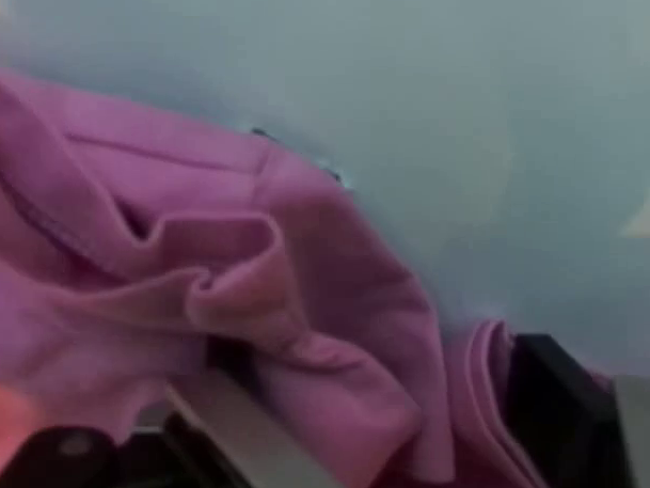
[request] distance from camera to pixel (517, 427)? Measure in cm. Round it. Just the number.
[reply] 17
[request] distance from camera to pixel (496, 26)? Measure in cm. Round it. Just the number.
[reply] 12
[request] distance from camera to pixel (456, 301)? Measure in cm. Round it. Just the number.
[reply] 16
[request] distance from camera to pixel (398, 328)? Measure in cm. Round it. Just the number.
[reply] 15
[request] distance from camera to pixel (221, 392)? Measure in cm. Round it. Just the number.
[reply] 13
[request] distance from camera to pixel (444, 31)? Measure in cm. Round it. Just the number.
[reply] 12
